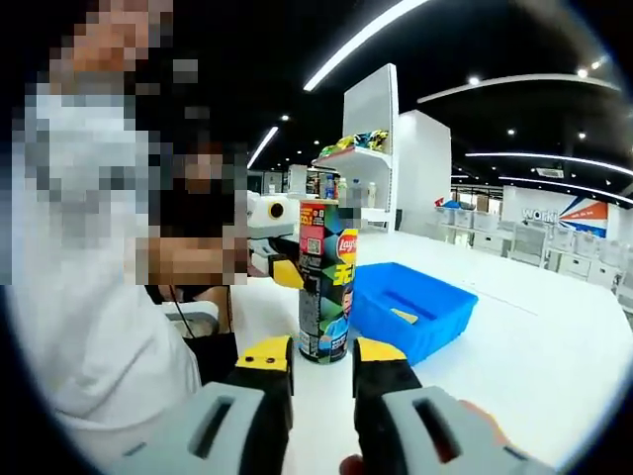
Question: Given the spot at pixel 468,210 and the spot at pixel 418,206, return the one farther from the camera.
Answer: The spot at pixel 418,206.

Question: Any idea how far the spot at pixel 418,206 is from the spot at pixel 468,210, in cm?
Answer: 76 cm.

Question: Looking at this photo, what's the depth of the spot at pixel 431,326, in cm?
Answer: 21 cm.

Question: what depth is the spot at pixel 440,375 at
I need it in cm.
Answer: 20 cm.

Question: How far back from the lens is the spot at pixel 433,96, in cm?
Answer: 234 cm.

Question: From where this photo was taken, how far away is the spot at pixel 417,158, in cm?
Answer: 271 cm.

Question: I'm wondering how far the spot at pixel 349,70 is from the spot at pixel 440,375. I need it in cm.
Answer: 329 cm.

